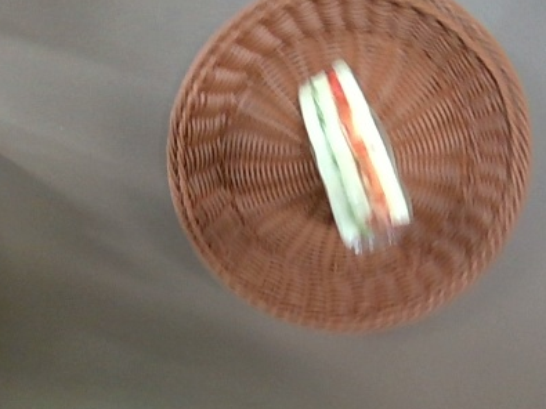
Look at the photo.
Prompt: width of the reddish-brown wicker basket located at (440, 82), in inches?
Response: That'd be about 11.5 in.

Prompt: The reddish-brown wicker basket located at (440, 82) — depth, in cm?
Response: 44.8 cm, roughly.

